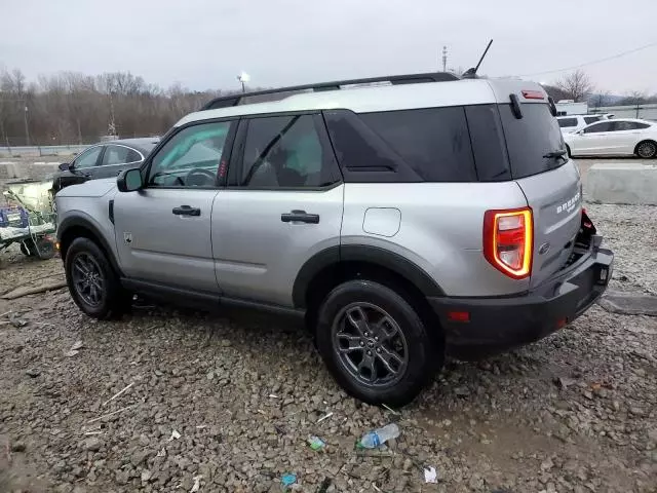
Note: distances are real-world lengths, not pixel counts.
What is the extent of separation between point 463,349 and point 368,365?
0.63 metres

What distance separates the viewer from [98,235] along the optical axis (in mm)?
4621

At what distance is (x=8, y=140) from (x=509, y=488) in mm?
87299

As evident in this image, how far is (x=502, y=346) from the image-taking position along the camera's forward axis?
2.81m

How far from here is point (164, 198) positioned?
404 centimetres

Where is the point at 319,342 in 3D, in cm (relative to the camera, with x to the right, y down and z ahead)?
(-6, 62, 337)

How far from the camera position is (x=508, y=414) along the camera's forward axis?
3.17 m

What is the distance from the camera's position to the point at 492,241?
2613 mm

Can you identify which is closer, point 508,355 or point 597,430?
point 597,430

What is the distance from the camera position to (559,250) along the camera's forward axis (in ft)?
10.0

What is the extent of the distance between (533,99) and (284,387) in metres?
2.45

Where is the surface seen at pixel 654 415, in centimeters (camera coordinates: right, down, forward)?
(191, 99, 306)

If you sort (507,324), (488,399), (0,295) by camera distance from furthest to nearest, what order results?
(0,295) → (488,399) → (507,324)

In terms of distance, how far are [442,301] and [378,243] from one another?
470 millimetres

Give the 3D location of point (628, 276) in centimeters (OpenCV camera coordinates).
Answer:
(310, 31, 541)

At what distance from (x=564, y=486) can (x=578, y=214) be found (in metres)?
1.72

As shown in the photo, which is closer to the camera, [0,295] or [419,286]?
[419,286]

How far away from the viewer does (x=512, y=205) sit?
261cm

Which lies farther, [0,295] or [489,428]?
[0,295]

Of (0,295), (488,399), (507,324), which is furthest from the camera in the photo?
(0,295)

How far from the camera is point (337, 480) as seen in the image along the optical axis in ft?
8.87

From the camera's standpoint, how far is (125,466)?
2861 mm

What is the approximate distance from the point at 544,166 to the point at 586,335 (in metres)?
1.73
